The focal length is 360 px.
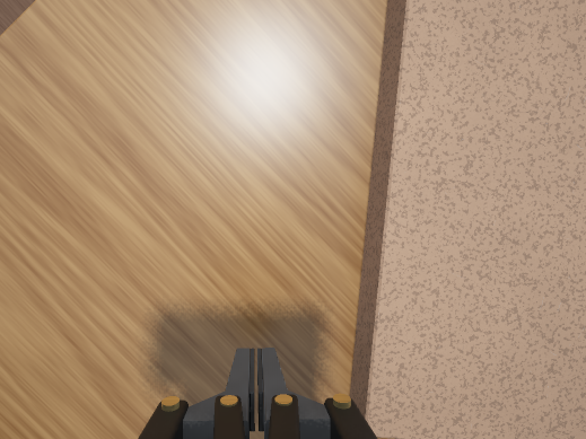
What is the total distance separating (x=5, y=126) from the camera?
134mm

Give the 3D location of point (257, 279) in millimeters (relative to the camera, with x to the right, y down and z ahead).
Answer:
(-15, 25, 150)

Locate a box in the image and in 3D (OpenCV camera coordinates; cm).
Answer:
[517, 184], at (7.8, -1.3, 13.6)

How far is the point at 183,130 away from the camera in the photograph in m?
0.14

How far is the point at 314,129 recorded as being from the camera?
148 millimetres

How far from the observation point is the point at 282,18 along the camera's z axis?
0.14m

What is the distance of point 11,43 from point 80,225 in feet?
0.25

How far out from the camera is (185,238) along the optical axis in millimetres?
145

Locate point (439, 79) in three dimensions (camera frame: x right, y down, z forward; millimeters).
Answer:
(50, -49, 130)

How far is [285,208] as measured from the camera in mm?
149

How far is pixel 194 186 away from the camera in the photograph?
144 mm

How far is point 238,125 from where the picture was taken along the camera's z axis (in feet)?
0.47
